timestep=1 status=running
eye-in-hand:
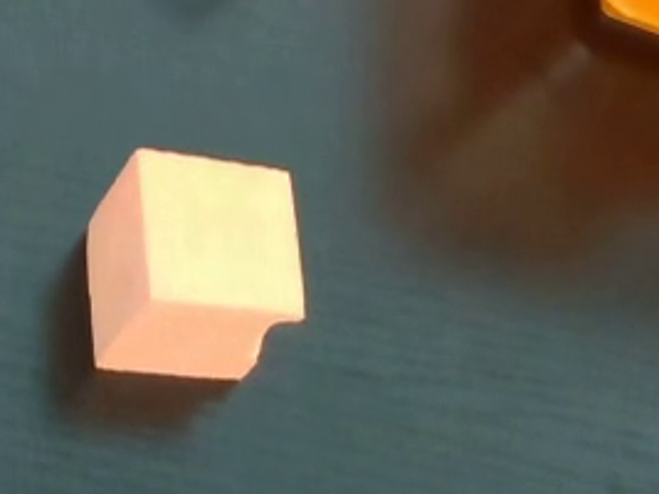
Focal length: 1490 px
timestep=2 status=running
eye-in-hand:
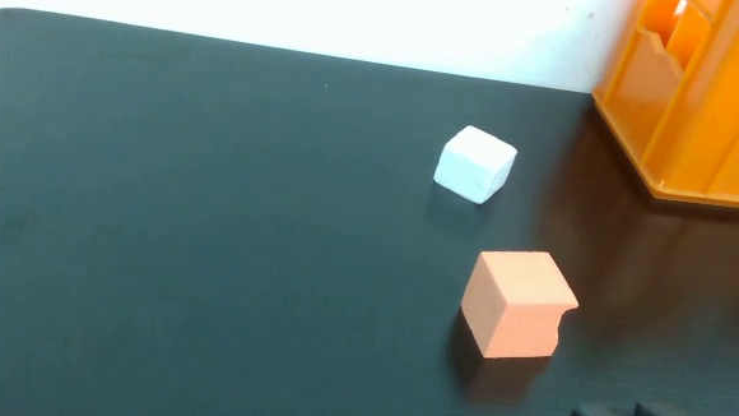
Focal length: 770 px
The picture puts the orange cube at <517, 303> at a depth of 14.0 inches.
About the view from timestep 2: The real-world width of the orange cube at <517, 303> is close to 2.3 inches.
